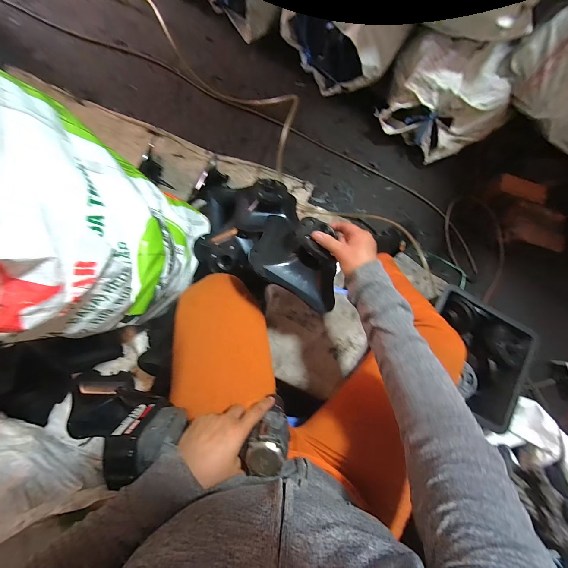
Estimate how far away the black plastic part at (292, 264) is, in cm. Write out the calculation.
Opposite edges: (315, 218), (315, 311)
Actual span ≈ 17.0 cm
Apparent span = 311 − 218 = 93 px
Focal length ≈ 250 px
Distance from the camera = focal length × actual span / apparent span = 250 × 17.0 / 93 = 45.7 cm
